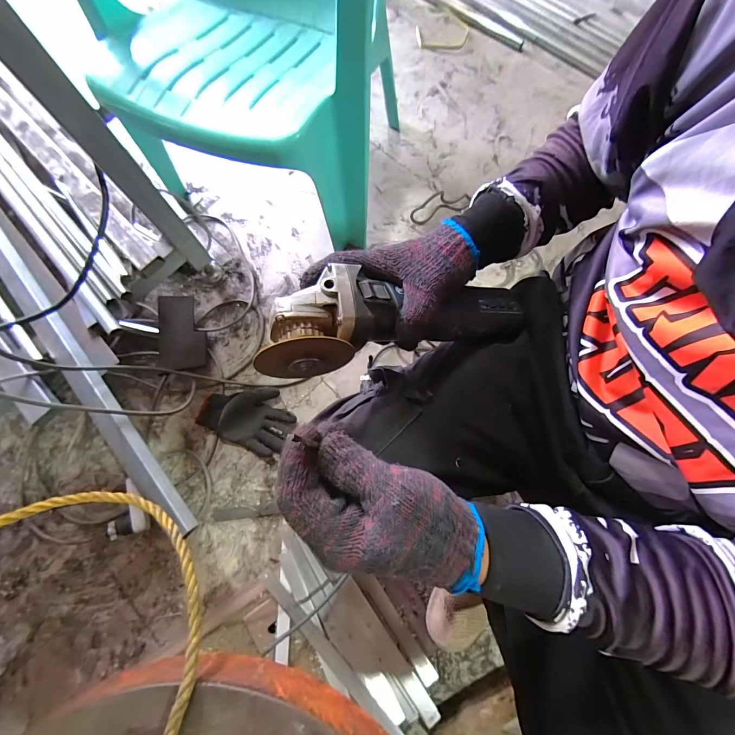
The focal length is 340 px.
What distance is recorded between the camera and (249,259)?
905 mm

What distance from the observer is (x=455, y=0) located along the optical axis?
1.14 metres

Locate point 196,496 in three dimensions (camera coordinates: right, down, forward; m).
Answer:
(-0.373, 0.282, 0.743)

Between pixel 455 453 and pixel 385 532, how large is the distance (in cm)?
15.8

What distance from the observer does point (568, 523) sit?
0.26 m

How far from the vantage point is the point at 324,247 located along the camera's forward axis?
0.92 m

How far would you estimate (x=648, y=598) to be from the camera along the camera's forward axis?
22.7 centimetres

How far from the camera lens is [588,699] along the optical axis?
0.966ft

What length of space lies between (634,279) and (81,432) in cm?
104.3

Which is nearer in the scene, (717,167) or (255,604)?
(717,167)

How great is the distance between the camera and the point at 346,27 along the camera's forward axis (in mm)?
499

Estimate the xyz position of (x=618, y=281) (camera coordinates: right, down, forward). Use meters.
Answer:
(0.197, -0.068, 0.266)

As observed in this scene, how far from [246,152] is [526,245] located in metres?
0.51

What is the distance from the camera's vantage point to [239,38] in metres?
0.72

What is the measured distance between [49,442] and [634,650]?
1060 mm

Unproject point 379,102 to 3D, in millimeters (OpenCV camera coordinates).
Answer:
(35, -802, 1030)

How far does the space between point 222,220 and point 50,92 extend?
1.678 feet

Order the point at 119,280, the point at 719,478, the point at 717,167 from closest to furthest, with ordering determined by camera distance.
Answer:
the point at 717,167 < the point at 719,478 < the point at 119,280

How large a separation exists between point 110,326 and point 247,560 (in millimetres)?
552

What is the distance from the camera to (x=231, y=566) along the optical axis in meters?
0.70

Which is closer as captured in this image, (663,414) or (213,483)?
(663,414)

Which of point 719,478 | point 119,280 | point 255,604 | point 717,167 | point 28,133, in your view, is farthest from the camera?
point 28,133

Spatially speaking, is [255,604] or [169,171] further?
[169,171]
